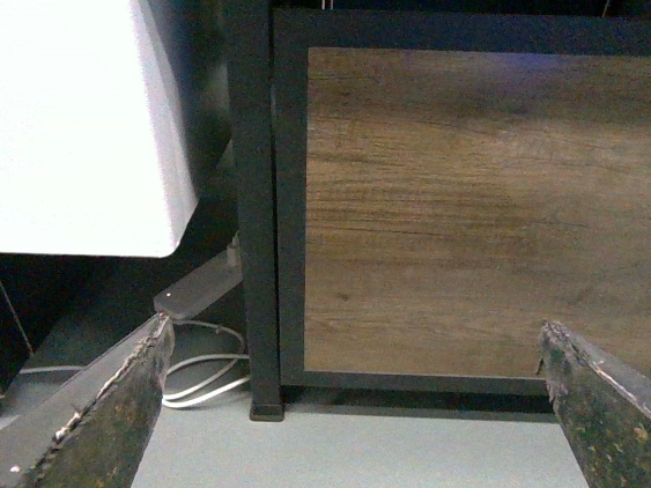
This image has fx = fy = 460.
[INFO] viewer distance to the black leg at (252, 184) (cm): 44.2
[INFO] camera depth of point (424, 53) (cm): 37.2
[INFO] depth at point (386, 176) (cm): 43.6
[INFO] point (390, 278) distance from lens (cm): 51.0
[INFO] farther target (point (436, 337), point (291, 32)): point (436, 337)
